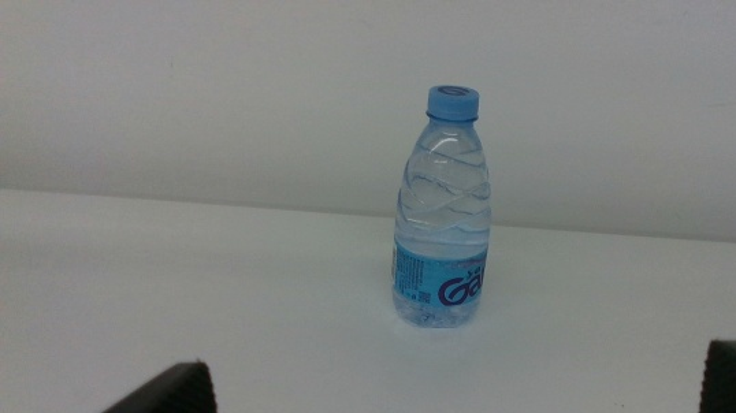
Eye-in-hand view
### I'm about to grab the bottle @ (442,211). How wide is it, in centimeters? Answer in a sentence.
The width of the bottle @ (442,211) is 6.1 centimeters.

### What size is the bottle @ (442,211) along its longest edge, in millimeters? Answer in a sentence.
In real life, the bottle @ (442,211) is about 161 millimeters long.

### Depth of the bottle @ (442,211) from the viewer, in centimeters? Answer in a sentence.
The range from the camera to the bottle @ (442,211) is 38.6 centimeters.

